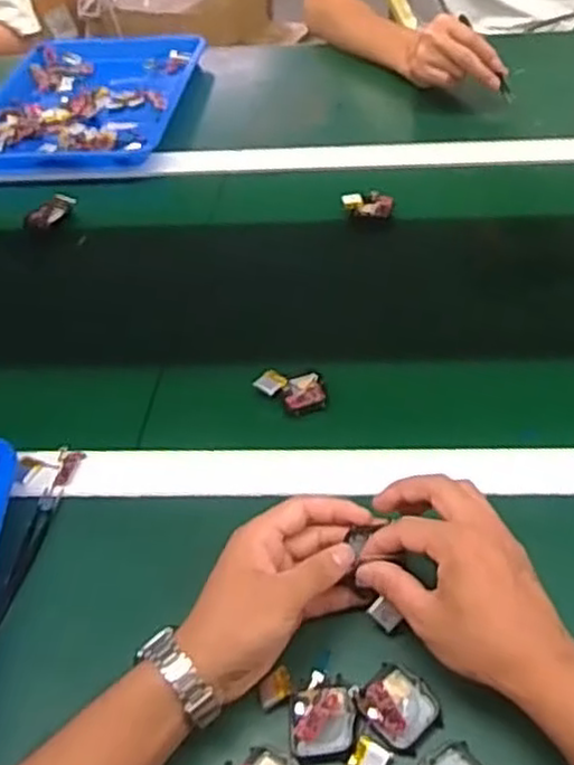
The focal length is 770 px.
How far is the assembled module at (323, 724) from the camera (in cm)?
45.4
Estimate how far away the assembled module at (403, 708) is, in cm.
45.6
